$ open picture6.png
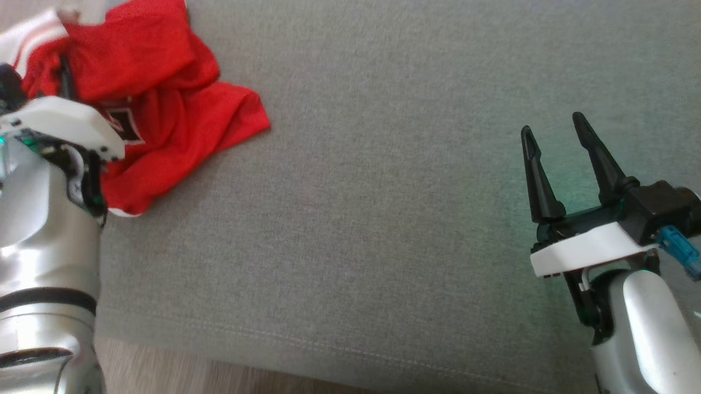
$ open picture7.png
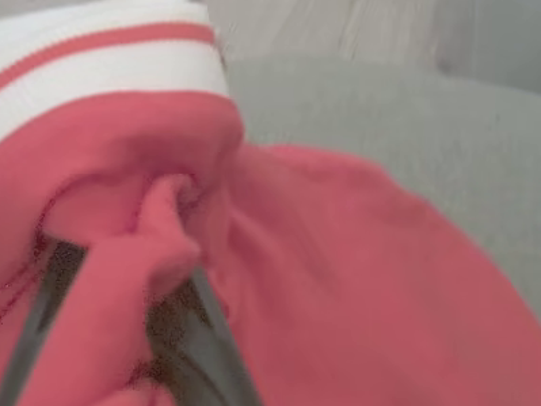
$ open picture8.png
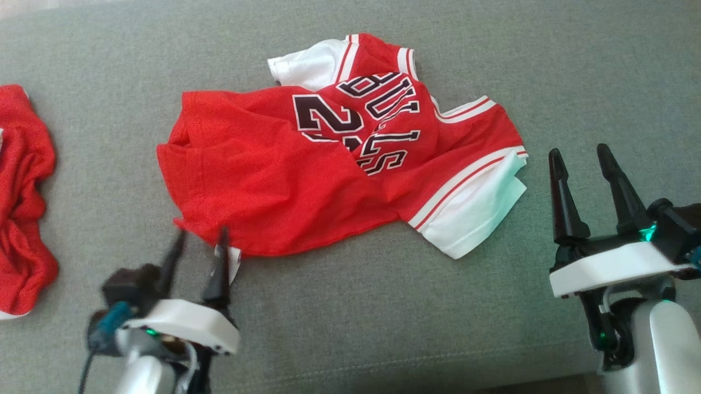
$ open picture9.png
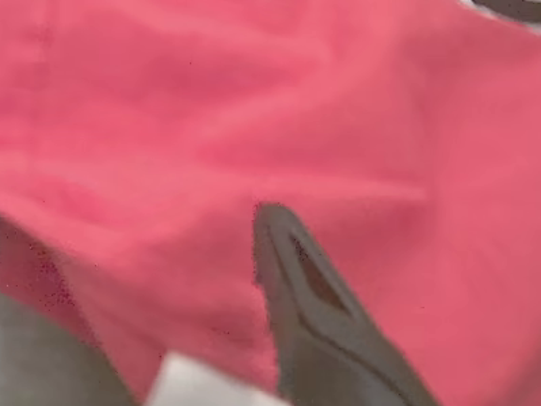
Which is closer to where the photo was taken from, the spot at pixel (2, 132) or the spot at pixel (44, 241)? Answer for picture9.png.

the spot at pixel (44, 241)

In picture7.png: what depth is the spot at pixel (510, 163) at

12.3 inches

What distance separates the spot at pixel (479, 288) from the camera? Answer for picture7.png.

7.6 inches

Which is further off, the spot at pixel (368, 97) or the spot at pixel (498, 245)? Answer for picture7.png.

the spot at pixel (368, 97)

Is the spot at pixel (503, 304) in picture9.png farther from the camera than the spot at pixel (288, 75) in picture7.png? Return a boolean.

false

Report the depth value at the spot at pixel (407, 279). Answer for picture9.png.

6.4 inches

